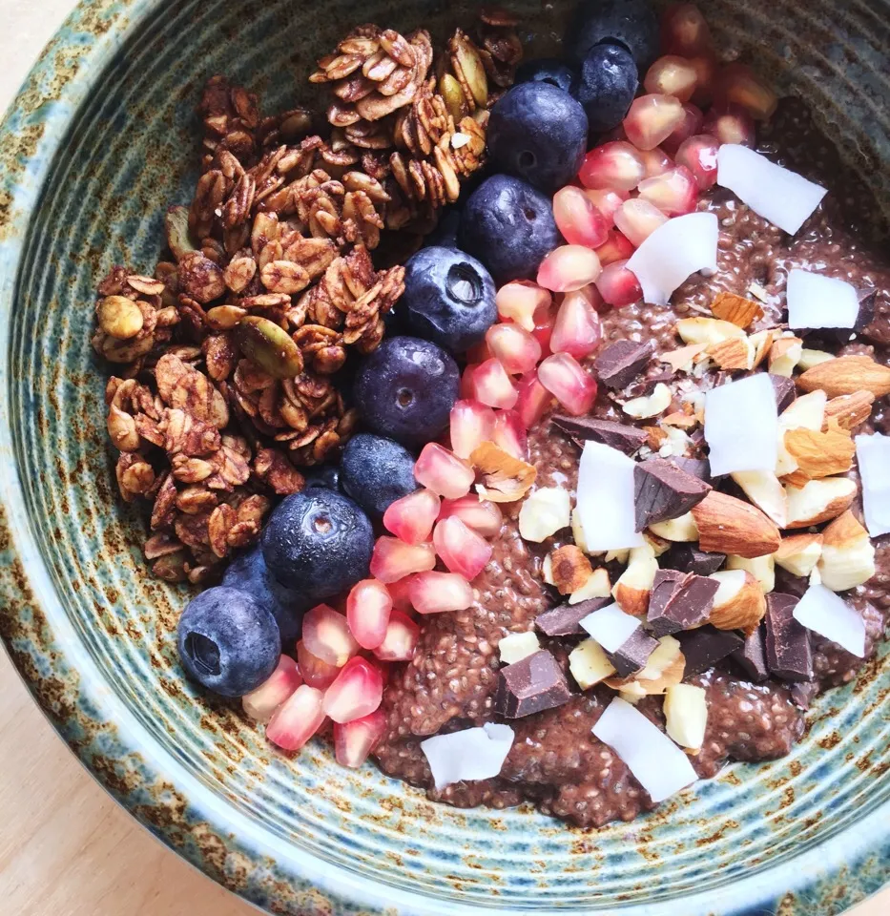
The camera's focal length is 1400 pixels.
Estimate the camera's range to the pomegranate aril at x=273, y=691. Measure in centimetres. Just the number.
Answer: 20.2
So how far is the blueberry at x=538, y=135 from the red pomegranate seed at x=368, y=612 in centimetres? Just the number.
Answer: 7.2
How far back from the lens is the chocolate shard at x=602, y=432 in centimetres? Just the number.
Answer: 19.8
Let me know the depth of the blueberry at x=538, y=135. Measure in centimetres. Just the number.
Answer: 20.0
